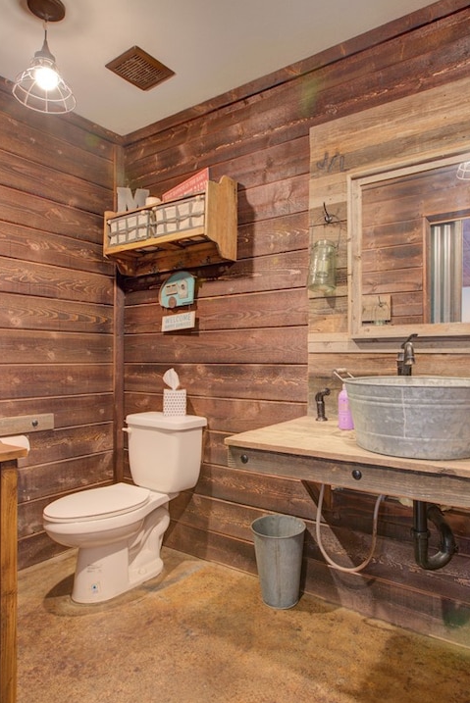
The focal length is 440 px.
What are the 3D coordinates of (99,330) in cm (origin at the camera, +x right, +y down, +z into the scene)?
(-78, -12, 259)

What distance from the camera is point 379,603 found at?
173cm

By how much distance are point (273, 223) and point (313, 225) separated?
0.23 meters

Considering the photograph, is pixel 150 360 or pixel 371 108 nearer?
pixel 371 108

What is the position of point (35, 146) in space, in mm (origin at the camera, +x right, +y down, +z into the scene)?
(-1013, -1045, 2287)

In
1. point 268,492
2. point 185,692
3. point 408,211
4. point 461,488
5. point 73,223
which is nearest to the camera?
point 461,488

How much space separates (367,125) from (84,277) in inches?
64.6

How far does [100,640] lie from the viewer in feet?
5.38

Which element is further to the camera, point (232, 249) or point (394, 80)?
point (232, 249)

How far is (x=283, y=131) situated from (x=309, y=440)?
148 centimetres

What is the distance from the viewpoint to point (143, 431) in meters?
2.22

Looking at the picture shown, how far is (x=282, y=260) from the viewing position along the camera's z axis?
204 centimetres

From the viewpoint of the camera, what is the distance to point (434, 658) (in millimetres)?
1504

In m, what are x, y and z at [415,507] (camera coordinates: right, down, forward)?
(0.58, 0.50, 1.40)

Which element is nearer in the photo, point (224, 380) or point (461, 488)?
point (461, 488)

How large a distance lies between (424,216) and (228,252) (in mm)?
900

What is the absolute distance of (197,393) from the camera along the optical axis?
7.62 ft

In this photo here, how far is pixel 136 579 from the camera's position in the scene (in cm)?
201

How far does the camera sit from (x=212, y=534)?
7.36 ft

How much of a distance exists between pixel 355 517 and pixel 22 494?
1.59 meters

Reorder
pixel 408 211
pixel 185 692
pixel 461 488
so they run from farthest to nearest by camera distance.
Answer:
pixel 408 211, pixel 185 692, pixel 461 488

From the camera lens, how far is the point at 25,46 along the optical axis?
1924mm

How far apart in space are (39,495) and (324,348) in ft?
5.25
